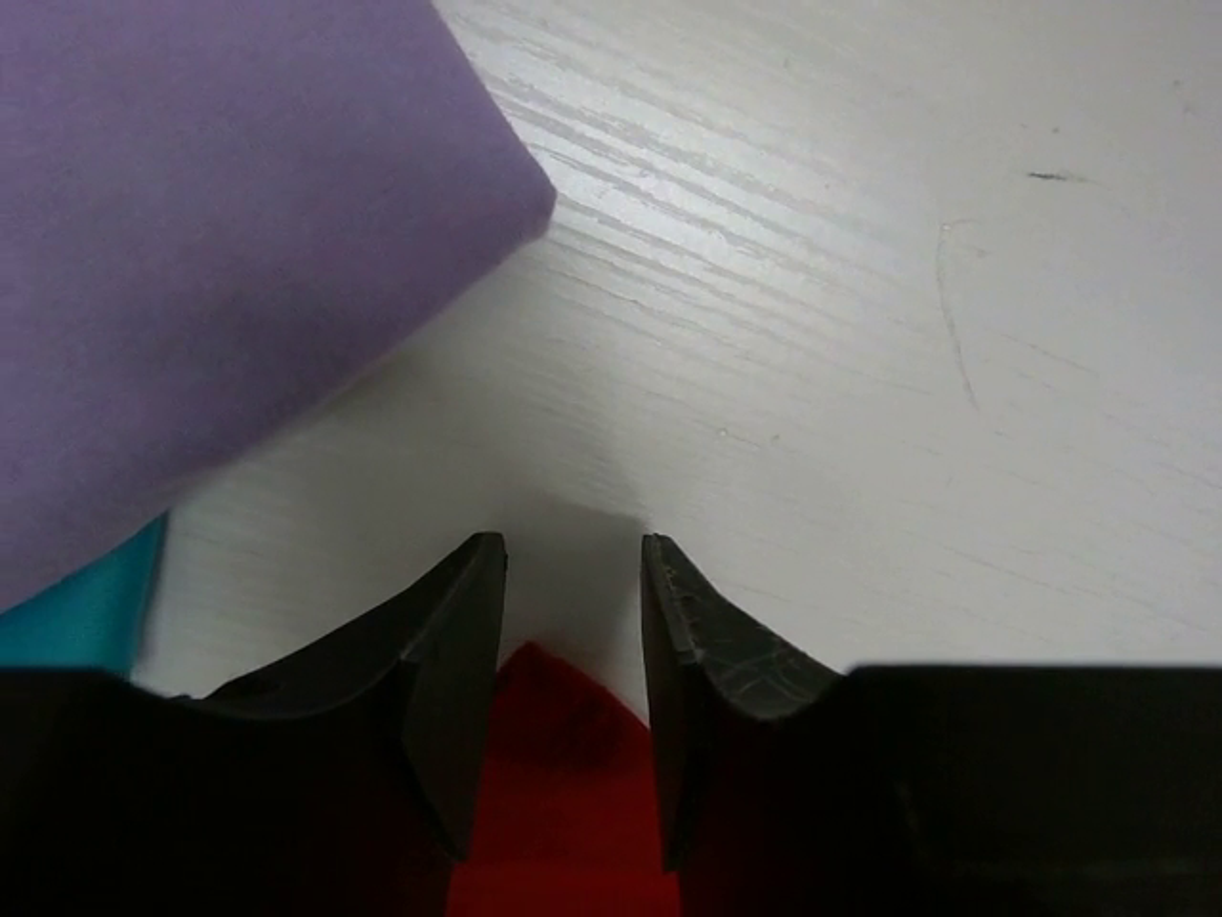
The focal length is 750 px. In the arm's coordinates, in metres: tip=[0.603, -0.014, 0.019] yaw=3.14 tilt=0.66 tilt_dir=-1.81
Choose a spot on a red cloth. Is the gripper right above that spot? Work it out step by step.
Red cloth: pixel (566, 845)
Going straight down, the gripper lands at: (567, 543)
Error right in the image ≈ -0.001 m
Error up in the image ≈ -0.075 m
Image right, in the arm's axes = (cos(yaw), sin(yaw)) = (cos(3.14), sin(3.14)) = (-1.000, 0.002)
Image up, in the arm's axes = (-sin(yaw), cos(yaw)) = (-0.002, -1.000)
Move = error right · image right + error up · image up = -0.001 · (-1.000, 0.002) + (-0.075) · (-0.002, -1.000) = (0.001, 0.075) m
Goal = tip + move = (0.603, -0.014) + (0.001, 0.075) = (0.604, 0.061) m
Distance to move = √(0.001² + 0.075²) = 0.075 m
Lined up (within 0.02 m)? 0.075 ≥ 0.02, so no
